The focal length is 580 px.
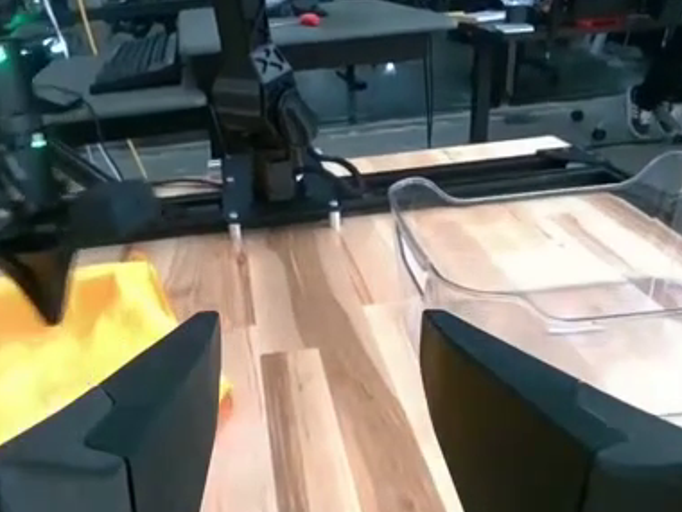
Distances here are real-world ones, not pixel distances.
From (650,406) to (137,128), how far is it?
30.28 inches

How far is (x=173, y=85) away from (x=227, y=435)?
74.6 centimetres

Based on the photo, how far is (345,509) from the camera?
1.045 feet

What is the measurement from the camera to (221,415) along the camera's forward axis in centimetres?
37.8

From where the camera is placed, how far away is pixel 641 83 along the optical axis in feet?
10.273

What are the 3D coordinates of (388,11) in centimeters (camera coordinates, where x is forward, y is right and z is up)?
(109.2, 8.7, 45.7)

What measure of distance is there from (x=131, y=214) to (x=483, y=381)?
0.307 metres

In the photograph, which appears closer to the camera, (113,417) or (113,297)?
(113,417)

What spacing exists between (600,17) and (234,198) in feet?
6.484

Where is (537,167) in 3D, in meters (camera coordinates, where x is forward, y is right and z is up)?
(0.722, 0.232, 0.106)

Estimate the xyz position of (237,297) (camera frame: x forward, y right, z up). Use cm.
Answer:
(50.4, -9.1, -3.6)

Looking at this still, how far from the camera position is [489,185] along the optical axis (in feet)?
2.240

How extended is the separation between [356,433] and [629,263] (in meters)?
0.311

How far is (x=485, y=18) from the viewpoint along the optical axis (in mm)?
2385

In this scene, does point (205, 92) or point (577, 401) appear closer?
point (577, 401)

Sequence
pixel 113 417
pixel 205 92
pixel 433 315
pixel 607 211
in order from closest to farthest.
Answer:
1. pixel 113 417
2. pixel 433 315
3. pixel 607 211
4. pixel 205 92

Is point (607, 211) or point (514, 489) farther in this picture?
point (607, 211)

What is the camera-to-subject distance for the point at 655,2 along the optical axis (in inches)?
86.30

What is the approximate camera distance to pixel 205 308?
1.612 feet

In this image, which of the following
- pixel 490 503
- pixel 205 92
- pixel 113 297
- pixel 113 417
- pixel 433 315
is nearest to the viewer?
pixel 113 417

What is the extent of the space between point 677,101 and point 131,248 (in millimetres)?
3185

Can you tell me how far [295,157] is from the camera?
61.0 centimetres

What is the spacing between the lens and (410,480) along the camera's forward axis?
0.334m
